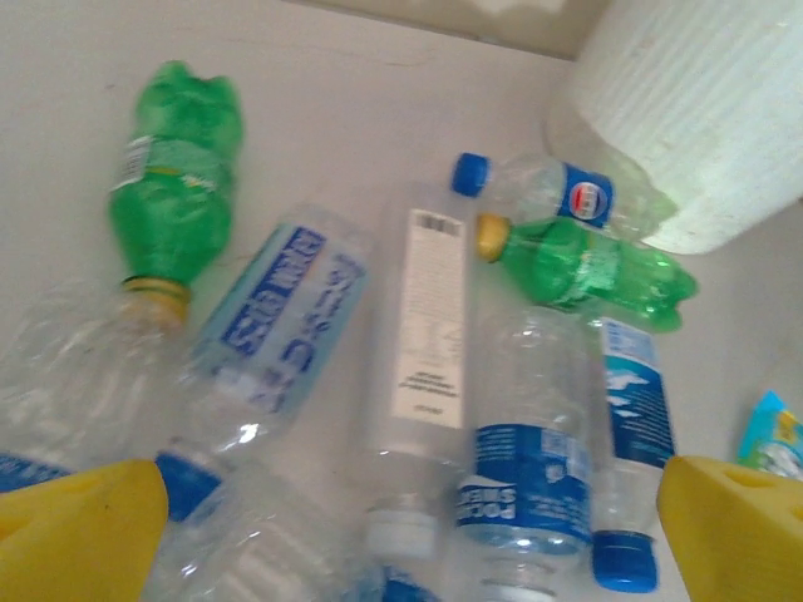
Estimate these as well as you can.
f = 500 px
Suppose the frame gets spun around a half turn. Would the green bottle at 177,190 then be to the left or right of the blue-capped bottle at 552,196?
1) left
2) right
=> 2
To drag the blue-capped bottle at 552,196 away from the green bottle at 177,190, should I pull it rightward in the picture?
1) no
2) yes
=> 2
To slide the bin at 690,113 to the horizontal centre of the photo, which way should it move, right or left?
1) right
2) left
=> 2
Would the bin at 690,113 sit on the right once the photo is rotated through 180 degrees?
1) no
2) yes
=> 1
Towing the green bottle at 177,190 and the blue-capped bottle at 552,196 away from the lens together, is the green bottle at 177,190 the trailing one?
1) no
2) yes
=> 2
